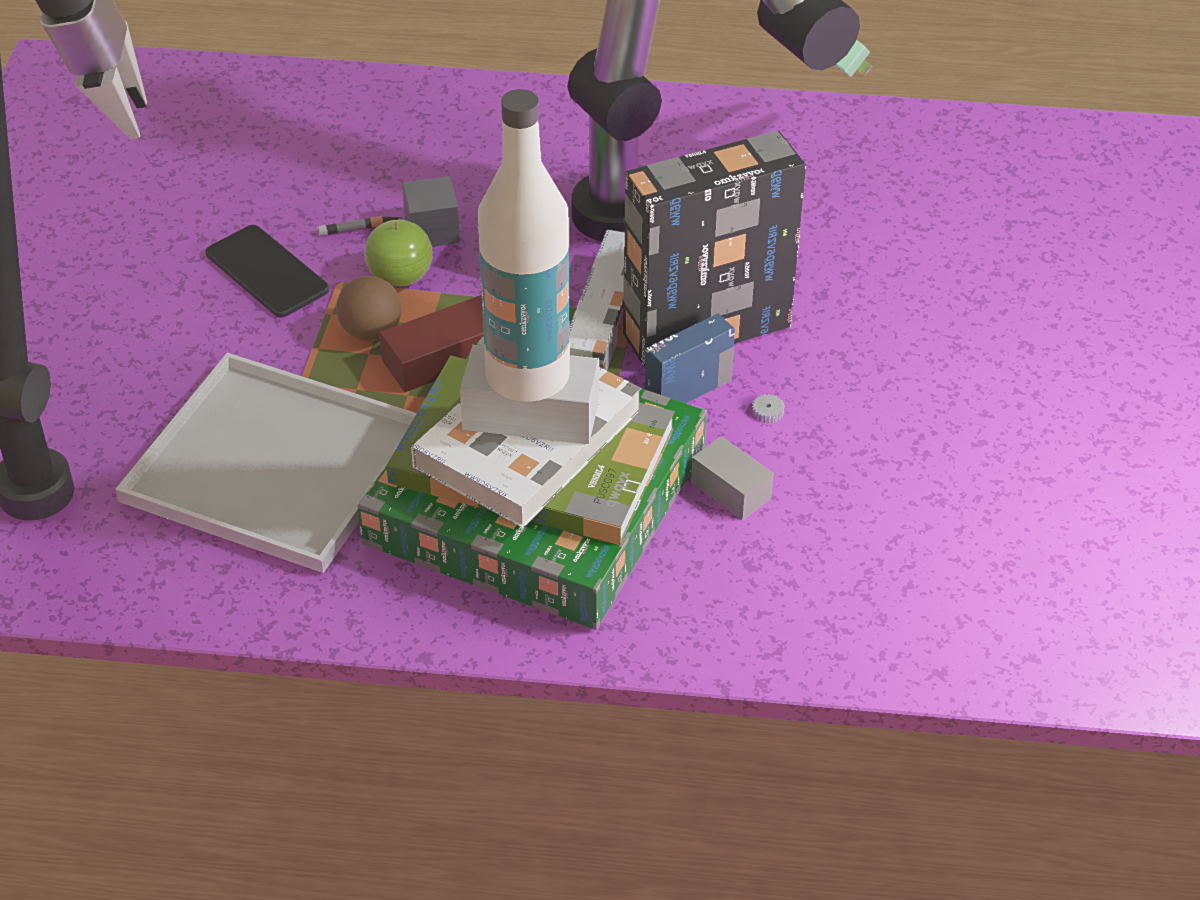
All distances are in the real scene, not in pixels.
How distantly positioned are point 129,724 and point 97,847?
0.631 ft

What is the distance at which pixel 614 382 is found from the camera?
1.943 meters

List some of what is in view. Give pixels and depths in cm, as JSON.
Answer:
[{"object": "box", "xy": [431, 342], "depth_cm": 208.1}, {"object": "ball", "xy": [368, 307], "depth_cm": 209.4}]

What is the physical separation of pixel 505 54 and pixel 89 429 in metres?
1.929

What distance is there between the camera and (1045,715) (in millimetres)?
1817

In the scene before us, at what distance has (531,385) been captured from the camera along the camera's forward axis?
1834 mm

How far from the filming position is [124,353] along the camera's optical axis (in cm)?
213.2

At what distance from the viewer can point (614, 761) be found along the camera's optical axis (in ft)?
8.929

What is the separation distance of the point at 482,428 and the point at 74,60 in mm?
513

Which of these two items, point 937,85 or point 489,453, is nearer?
point 489,453

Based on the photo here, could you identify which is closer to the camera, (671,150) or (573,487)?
(573,487)

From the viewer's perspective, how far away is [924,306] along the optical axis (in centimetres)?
218.7

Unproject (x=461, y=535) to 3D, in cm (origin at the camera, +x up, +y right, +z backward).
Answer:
(-7.7, -12.6, -188.0)

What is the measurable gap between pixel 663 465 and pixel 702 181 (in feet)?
0.910

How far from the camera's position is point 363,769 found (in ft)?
8.895

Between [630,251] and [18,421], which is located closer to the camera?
[18,421]

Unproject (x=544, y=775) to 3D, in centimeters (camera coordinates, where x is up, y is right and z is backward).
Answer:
(-42.5, -7.2, -270.6)

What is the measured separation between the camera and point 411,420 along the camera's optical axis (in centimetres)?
204.7
